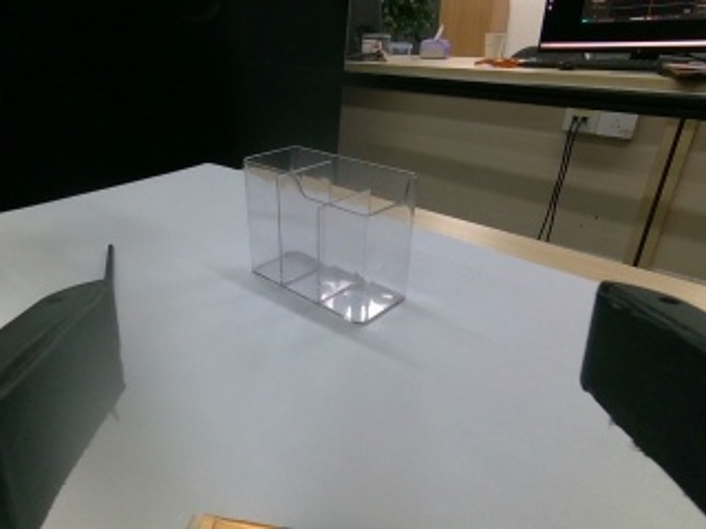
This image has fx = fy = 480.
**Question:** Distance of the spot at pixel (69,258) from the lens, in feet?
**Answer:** Approx. 1.4 feet.

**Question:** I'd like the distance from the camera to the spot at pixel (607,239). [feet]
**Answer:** Approx. 4.8 feet.

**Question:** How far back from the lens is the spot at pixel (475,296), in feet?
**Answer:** Approx. 1.3 feet.

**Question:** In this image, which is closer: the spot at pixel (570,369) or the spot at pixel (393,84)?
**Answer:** The spot at pixel (570,369).

